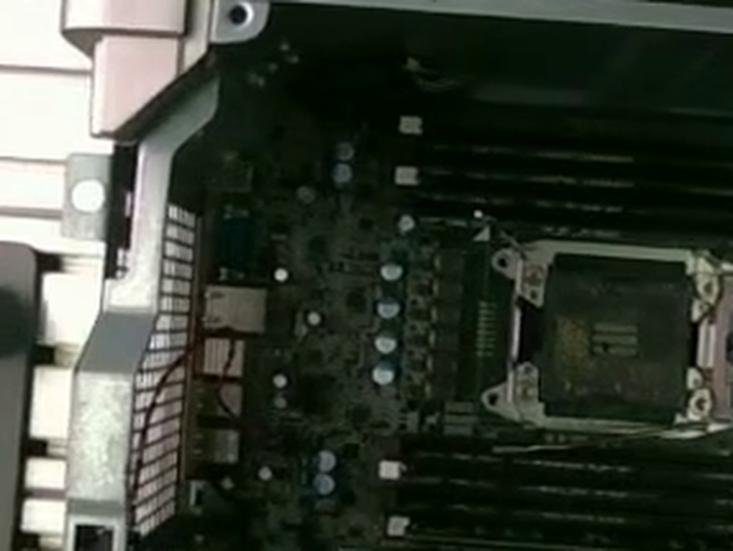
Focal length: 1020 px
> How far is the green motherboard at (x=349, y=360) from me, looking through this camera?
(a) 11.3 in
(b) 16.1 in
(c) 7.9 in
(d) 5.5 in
(b) 16.1 in
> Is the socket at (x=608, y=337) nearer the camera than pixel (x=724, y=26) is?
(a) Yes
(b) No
(b) No
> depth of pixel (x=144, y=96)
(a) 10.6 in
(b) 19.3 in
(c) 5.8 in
(a) 10.6 in
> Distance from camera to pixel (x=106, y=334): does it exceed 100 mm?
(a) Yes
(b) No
(a) Yes
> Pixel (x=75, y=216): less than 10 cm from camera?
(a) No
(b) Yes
(a) No
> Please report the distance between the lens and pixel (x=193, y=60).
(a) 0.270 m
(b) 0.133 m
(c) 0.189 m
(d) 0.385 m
(a) 0.270 m
